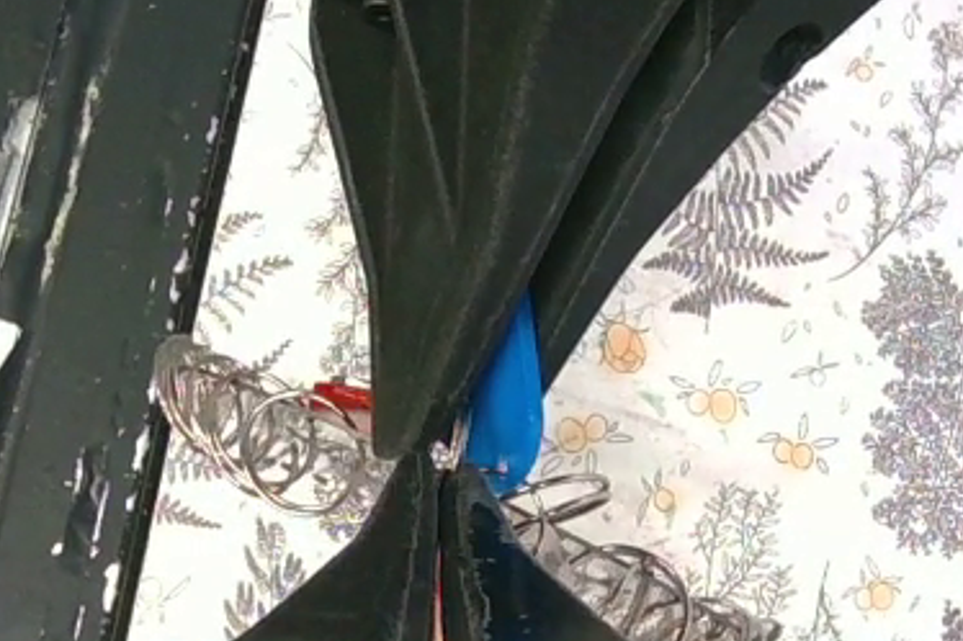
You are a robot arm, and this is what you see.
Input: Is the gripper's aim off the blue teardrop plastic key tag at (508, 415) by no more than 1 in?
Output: Yep
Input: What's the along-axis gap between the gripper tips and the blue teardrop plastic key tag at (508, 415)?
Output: 0.8 cm
